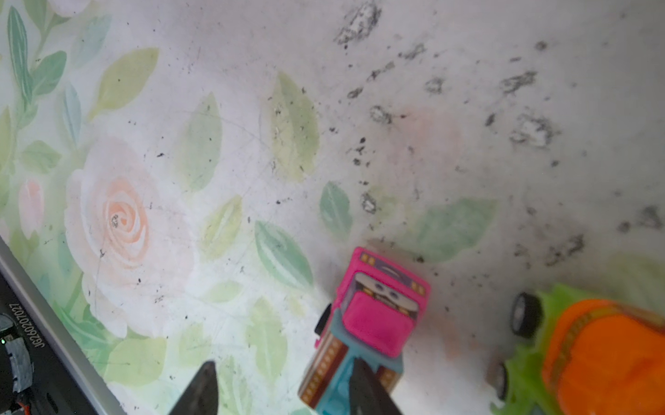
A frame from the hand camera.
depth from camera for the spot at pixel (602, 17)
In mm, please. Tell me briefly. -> From the viewpoint of this photo, the spot at pixel (602, 17) is 104 mm away.
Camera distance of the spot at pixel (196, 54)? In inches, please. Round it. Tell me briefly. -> In camera coordinates, the spot at pixel (196, 54) has a depth of 6 in.
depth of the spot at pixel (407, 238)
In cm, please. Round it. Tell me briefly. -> Looking through the camera, the spot at pixel (407, 238) is about 12 cm away.
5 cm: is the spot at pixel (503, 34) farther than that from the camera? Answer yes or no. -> yes
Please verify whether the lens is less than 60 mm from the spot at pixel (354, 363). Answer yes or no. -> no
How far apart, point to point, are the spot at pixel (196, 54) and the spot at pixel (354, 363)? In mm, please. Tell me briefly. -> Going straight from the spot at pixel (196, 54) to the spot at pixel (354, 363) covers 145 mm.
